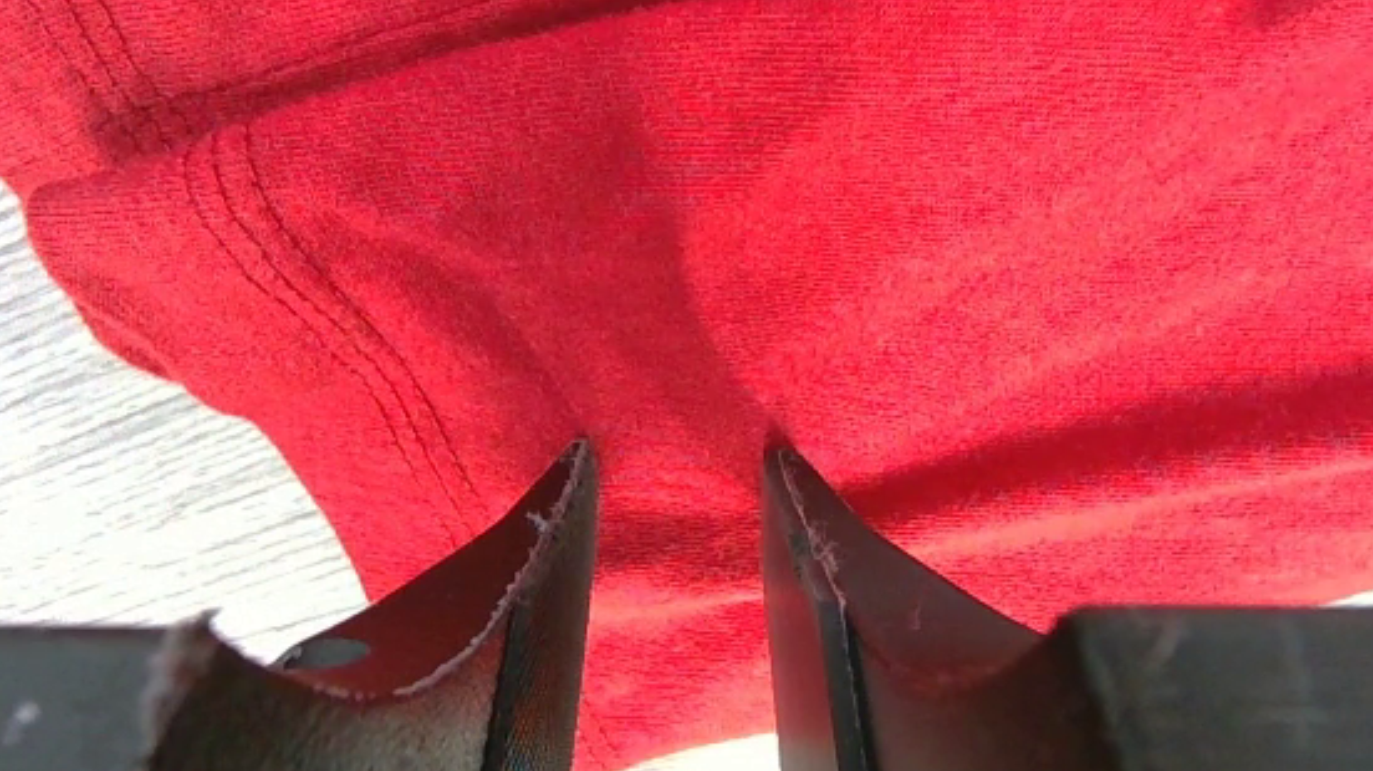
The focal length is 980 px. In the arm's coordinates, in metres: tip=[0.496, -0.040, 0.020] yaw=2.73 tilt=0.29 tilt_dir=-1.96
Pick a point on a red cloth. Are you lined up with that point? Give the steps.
Red cloth: pixel (988, 118)
Going straight down, the gripper lands at: (684, 460)
Error right in the picture ≈ 0.037 m
Error up in the picture ≈ 0.054 m
Picture right, in the arm's axes = (cos(yaw), sin(yaw)) = (cos(2.73), sin(2.73)) = (-0.916, 0.400)
Picture up, in the arm's axes = (-sin(yaw), cos(yaw)) = (-0.400, -0.916)
Move = error right × picture right + error up × picture up = 0.037 × (-0.916, 0.400) + 0.054 × (-0.400, -0.916) = (-0.055, -0.035) m
Target = tip + move = (0.496, -0.040) + (-0.055, -0.035) = (0.441, -0.075) m
Length of the move = √((-0.055)² + (-0.035)²) = 0.065 m
Lined up (within 0.02 m)? 0.065 ≥ 0.02, so no
